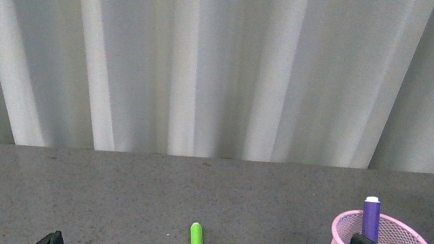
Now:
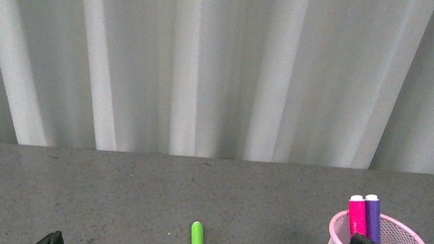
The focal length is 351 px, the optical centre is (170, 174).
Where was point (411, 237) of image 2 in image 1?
[414, 238]
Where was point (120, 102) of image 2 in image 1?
[118, 102]
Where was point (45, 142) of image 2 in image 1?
[43, 143]
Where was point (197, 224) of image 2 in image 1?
[196, 225]
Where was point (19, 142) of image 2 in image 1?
[16, 143]
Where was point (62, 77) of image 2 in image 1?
[60, 77]
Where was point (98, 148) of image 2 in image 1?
[96, 148]
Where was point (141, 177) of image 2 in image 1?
[139, 177]
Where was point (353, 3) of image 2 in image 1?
[353, 1]
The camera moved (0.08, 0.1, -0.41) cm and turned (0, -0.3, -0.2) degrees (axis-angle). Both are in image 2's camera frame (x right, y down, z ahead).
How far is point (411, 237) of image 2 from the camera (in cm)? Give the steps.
In image 1: (414, 238)
Lens distortion: small
With the camera's turn undone = (414, 238) rotated by (0, 0.3, 0.2) degrees = (417, 239)
Shift in x = 417 − 411 = 6 px, too small to triangulate
Depth by eye ≈ 34.2 cm
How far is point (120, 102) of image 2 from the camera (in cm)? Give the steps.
In image 1: (118, 102)
Lens distortion: small
With the camera's turn undone = (118, 102) rotated by (0, 0.3, 0.2) degrees = (120, 102)
Shift in x = 120 − 120 = 0 px, too small to triangulate
Depth by eye ≈ 62.1 cm
